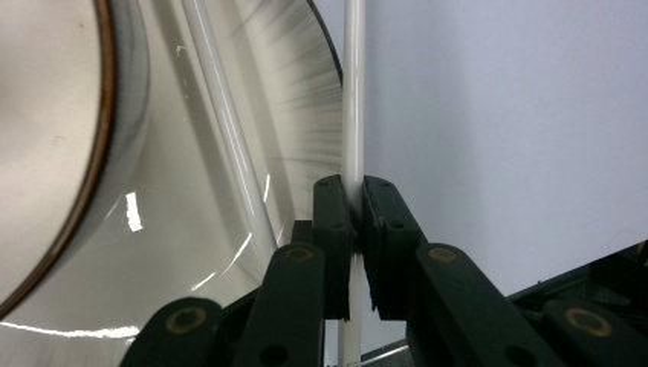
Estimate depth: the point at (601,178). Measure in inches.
6.5 in.

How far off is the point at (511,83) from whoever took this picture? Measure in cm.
14.3 cm or so.

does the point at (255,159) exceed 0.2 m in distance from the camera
No.

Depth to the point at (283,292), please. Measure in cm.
The camera is 5.7 cm from the point at (283,292).

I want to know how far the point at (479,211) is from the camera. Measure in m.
That's 0.154 m.

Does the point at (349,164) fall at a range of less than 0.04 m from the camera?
No.

